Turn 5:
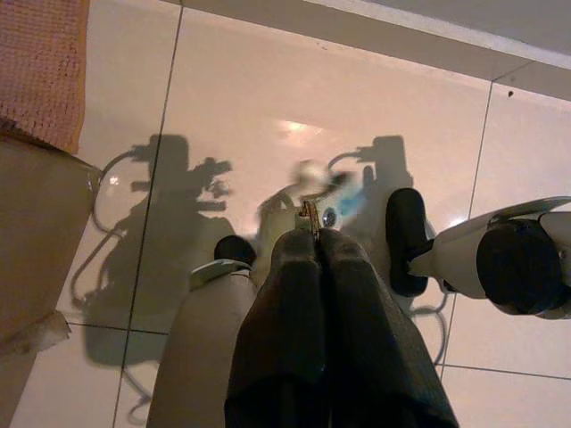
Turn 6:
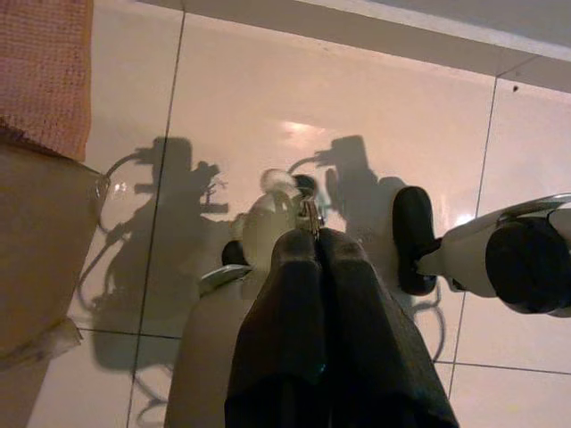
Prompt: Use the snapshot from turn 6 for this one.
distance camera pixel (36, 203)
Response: Approximately 39.4 centimetres.

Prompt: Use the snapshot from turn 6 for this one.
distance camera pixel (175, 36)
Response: The camera is 59.4 centimetres from pixel (175, 36).

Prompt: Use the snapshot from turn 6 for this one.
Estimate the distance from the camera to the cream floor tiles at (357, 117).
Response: Around 64.1 centimetres.

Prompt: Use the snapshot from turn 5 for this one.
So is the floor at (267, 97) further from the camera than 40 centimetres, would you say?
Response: Yes.

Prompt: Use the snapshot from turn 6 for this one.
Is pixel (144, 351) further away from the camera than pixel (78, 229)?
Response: Yes.

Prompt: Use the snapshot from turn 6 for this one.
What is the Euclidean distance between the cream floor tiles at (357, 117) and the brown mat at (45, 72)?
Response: About 51.5 centimetres.

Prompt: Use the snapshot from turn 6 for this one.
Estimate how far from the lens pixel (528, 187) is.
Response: About 69.4 centimetres from the camera.

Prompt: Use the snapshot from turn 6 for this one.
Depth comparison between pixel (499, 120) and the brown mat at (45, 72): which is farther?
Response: I'd go with pixel (499, 120).

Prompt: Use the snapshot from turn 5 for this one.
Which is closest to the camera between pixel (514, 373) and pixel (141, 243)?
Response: Pixel (141, 243) is in front.

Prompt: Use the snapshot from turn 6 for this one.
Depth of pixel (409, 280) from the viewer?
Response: Roughly 63.4 centimetres.

